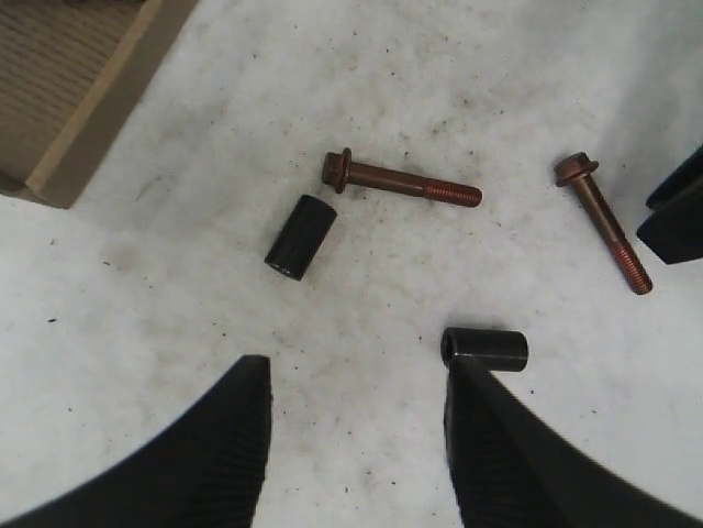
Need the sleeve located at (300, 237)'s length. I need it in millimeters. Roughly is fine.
35 millimetres
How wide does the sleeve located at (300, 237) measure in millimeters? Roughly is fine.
17 millimetres
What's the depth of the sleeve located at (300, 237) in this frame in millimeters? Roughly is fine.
223 millimetres
